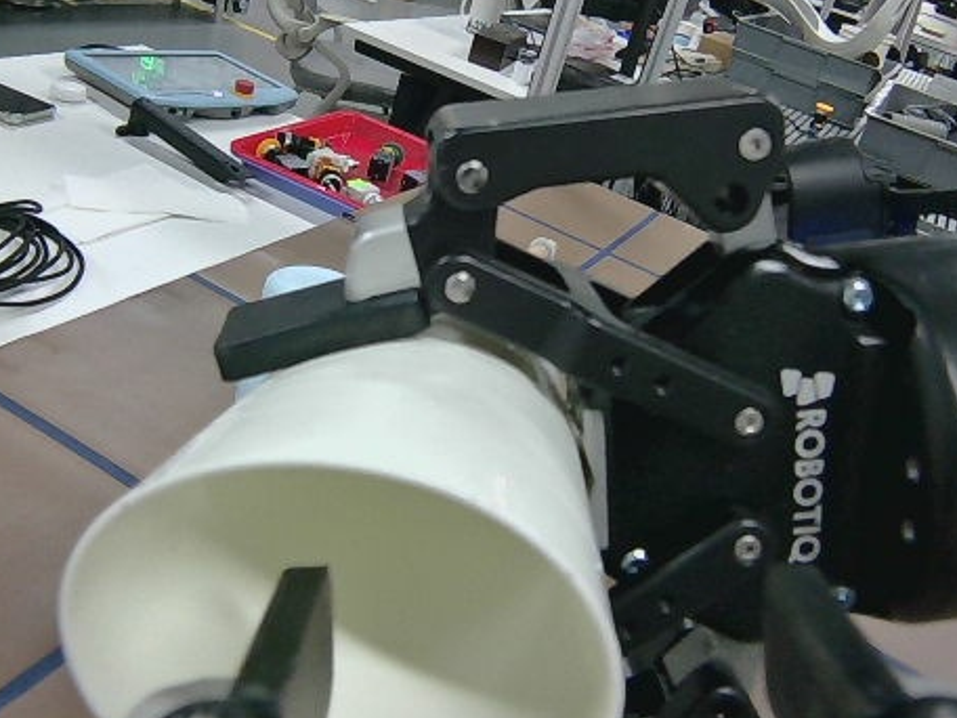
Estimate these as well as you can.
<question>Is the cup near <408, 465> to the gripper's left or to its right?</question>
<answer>To reach the cup near <408, 465>, the hand has to go left.</answer>
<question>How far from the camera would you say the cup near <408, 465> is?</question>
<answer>The camera is separated from the cup near <408, 465> by 131 millimeters.</answer>
